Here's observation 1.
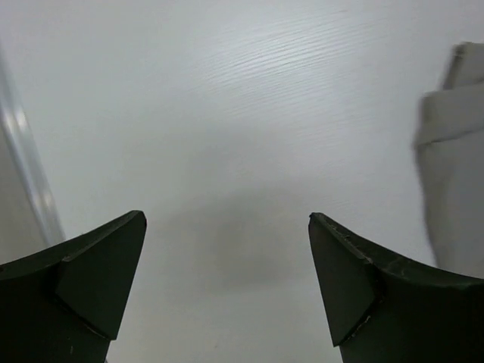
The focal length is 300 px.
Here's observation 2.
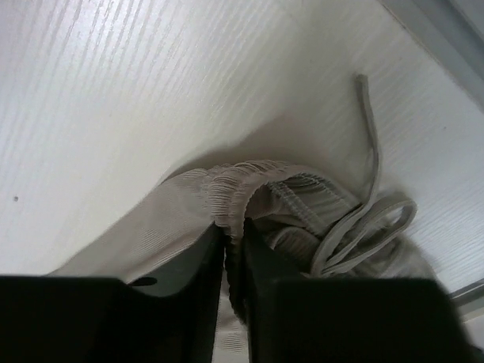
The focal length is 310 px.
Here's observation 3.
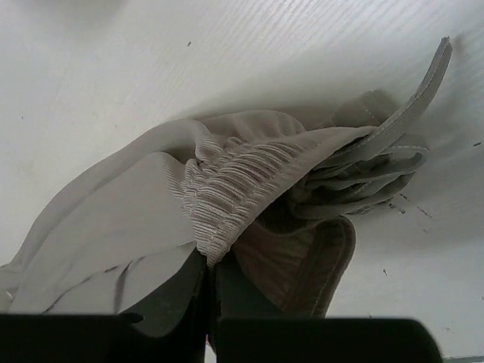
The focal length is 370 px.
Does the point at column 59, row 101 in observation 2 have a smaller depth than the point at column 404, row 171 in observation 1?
Yes.
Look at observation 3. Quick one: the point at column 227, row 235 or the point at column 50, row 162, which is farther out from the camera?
point at column 50, row 162
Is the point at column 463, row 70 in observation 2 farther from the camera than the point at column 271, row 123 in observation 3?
No.
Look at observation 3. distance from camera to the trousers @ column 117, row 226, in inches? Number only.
14.6
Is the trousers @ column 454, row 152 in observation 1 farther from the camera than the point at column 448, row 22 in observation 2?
Yes.
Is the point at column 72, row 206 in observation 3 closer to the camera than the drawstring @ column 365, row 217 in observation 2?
No.
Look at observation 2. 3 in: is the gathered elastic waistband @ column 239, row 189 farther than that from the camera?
Yes.
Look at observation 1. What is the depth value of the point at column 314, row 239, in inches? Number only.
5.5
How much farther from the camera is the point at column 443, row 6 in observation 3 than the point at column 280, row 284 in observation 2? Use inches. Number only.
5.8
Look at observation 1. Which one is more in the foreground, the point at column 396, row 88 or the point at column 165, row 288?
point at column 396, row 88
